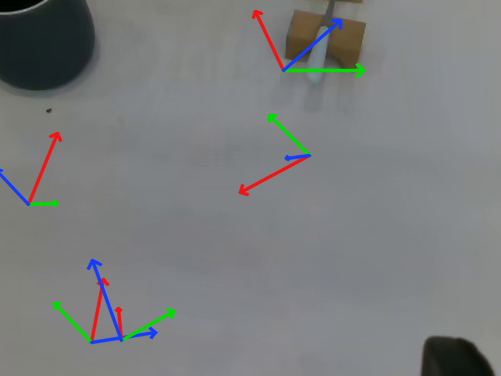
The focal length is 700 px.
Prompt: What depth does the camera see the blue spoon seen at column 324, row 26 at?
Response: 22.1 in or so.

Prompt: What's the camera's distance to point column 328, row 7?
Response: That's 23.6 in.

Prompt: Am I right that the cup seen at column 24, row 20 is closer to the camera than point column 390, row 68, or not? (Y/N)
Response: Y

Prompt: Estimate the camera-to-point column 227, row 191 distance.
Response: Somewhere near 20.7 in.

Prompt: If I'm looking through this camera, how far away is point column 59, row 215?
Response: I'd say 20.1 in.

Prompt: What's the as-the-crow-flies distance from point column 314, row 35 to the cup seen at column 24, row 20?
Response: Around 8.9 in.

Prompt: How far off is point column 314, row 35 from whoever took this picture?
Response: It's roughly 22.8 in from the lens.

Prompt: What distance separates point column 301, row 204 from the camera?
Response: About 20.6 in from the camera.

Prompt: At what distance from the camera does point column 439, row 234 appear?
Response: It's about 20.3 in away.

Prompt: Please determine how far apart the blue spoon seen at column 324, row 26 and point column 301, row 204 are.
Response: Straight line: 5.7 in.

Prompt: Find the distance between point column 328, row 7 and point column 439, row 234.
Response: I get 8.6 in.

